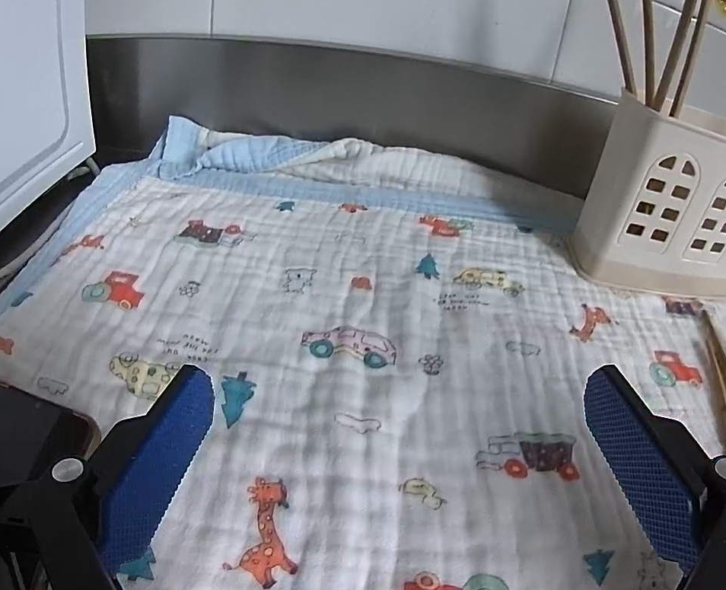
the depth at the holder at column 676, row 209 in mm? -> 282mm
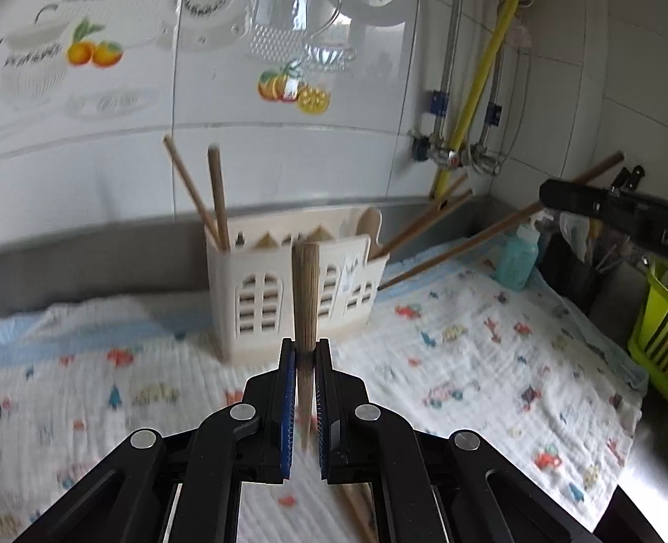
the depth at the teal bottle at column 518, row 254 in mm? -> 541mm
